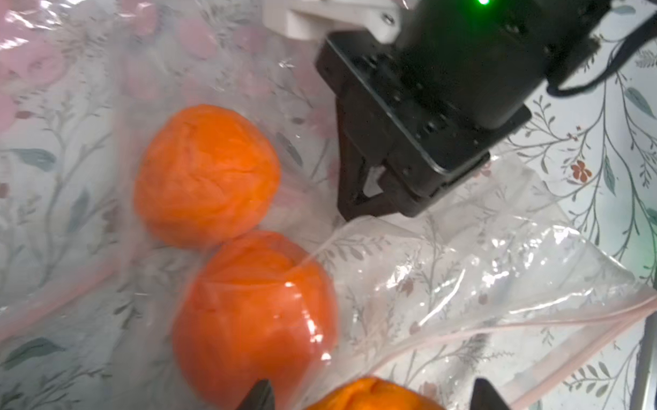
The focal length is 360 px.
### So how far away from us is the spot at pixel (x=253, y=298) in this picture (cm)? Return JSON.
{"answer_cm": 15.7}

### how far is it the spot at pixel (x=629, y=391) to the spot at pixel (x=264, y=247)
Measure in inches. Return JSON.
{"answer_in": 8.8}

